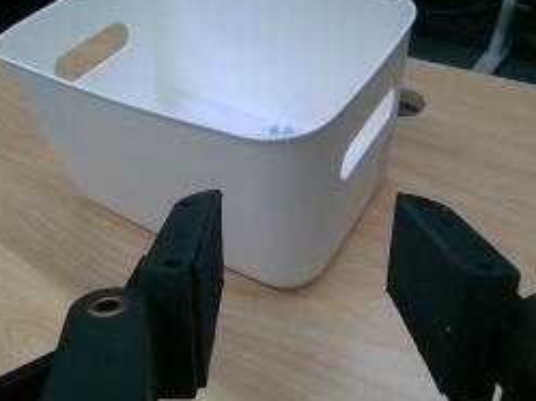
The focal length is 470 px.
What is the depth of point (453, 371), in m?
0.078
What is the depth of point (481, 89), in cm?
47.8
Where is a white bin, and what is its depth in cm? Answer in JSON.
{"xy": [240, 104], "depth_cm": 46.6}
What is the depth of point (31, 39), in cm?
34.8
